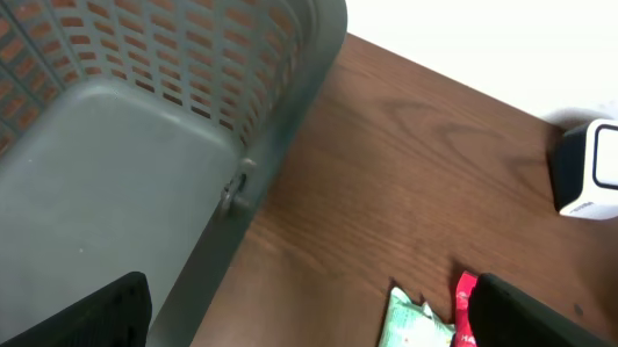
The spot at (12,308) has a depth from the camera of 37.0 centimetres.
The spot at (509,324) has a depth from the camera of 7.9 centimetres.
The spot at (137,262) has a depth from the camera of 40.5 centimetres.
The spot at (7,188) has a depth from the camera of 40.5 centimetres.
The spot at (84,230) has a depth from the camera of 40.6 centimetres.
